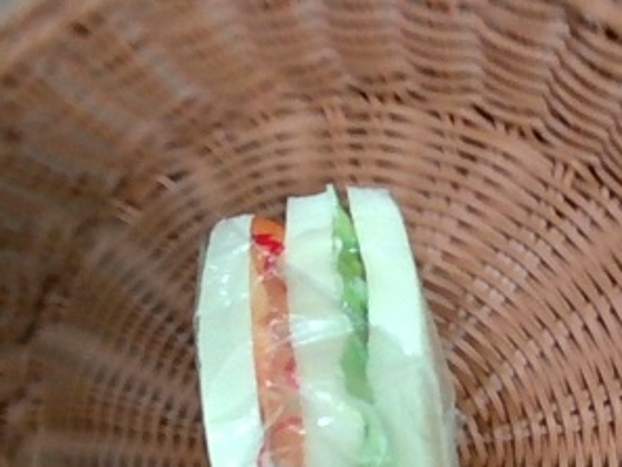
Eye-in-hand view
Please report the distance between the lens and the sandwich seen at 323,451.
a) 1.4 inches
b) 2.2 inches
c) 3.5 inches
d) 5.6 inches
d) 5.6 inches
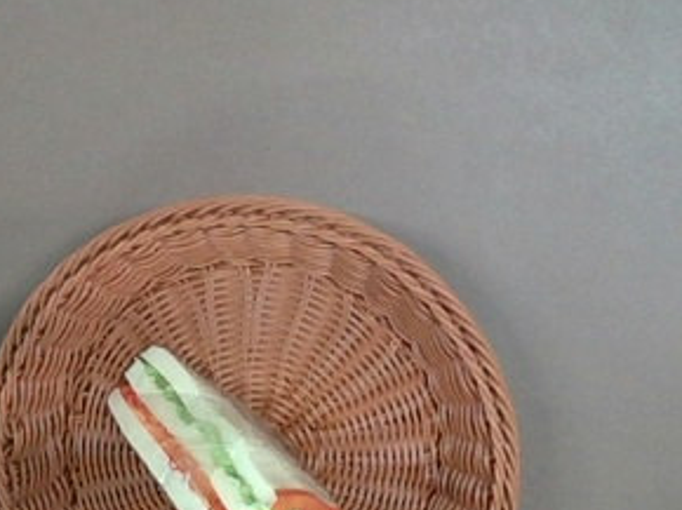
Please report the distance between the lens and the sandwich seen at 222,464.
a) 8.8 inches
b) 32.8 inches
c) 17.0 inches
c) 17.0 inches
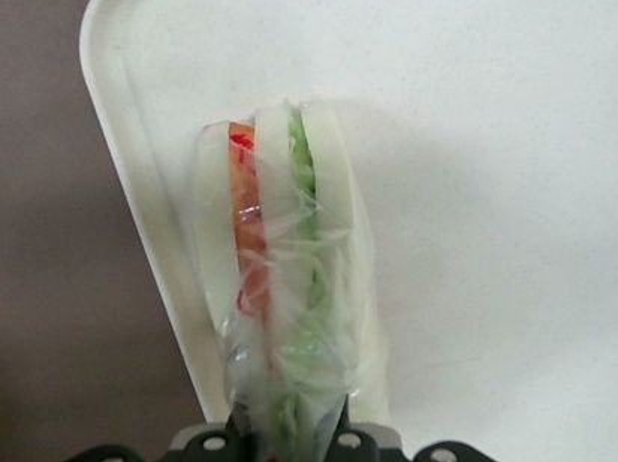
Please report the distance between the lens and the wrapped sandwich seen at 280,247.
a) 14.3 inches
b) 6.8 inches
b) 6.8 inches
